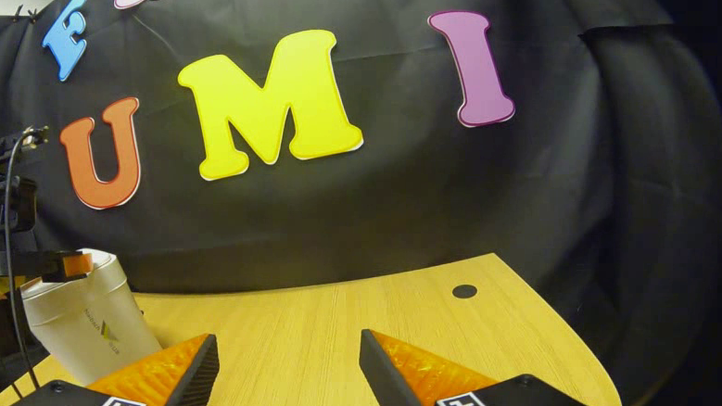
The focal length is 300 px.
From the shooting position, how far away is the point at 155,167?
0.587 m

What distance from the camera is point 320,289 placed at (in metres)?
0.699

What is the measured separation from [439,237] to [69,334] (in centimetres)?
76.7

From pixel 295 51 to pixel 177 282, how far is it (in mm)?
733

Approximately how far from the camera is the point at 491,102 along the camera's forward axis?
62.6 centimetres

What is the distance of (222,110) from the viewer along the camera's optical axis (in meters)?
0.569

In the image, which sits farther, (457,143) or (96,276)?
(457,143)

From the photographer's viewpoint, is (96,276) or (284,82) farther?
(284,82)

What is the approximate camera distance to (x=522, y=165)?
2.235ft

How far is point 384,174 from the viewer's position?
0.639 meters

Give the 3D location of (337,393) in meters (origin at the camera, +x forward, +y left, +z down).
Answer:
(0.367, 0.015, 0.326)

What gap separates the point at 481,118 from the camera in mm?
633

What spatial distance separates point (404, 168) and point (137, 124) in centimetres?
65.9

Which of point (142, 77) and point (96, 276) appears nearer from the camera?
point (96, 276)

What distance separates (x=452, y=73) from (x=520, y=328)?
23.90 inches

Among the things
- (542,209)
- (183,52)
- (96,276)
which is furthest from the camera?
(542,209)

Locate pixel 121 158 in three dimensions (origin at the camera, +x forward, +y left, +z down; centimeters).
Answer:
(57.7, 60.6, -13.8)

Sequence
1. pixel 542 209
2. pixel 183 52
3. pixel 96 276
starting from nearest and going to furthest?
pixel 96 276 < pixel 183 52 < pixel 542 209

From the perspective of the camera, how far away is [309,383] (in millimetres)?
390

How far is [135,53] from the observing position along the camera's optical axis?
0.523 m

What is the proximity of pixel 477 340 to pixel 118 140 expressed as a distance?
967mm

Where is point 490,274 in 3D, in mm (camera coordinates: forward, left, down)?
(664, -327, 191)

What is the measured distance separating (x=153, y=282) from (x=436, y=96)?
920mm
